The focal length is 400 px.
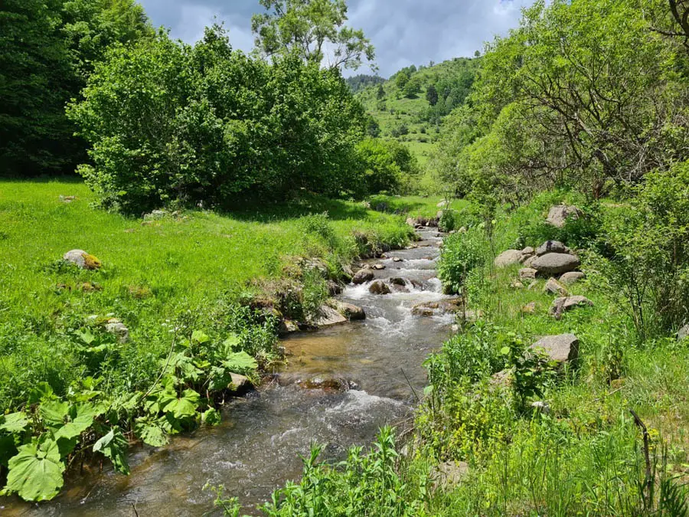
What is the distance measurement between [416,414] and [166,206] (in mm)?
17339

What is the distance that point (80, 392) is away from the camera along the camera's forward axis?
18.1 ft

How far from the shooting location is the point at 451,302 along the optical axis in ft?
42.2

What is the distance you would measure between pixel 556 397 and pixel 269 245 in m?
11.2

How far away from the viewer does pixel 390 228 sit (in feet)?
78.8

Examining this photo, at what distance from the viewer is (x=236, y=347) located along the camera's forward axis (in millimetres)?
8242

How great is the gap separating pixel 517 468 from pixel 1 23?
35.8 metres

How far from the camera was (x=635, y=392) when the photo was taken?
202 inches

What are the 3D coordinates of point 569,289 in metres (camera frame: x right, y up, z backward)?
(6.20, -0.84, -10.88)

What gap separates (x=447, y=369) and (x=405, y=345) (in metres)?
3.73

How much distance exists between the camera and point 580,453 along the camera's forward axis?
12.4ft

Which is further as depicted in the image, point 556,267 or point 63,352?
point 556,267

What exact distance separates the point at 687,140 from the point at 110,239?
17.0 m

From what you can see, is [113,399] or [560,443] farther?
[113,399]

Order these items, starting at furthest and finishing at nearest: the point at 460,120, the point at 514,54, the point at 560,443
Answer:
the point at 460,120 → the point at 514,54 → the point at 560,443

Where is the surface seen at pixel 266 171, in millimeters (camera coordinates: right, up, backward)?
(-4508, 4970, -22734)

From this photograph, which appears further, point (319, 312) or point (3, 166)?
point (3, 166)

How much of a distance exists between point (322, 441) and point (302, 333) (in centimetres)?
485

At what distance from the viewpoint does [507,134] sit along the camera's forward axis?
19.5 m

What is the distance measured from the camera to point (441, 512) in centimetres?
331

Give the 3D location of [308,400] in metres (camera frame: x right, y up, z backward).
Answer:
(-0.67, -2.60, -7.27)

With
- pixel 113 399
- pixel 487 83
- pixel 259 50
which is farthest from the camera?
pixel 259 50

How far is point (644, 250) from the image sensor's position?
632 centimetres
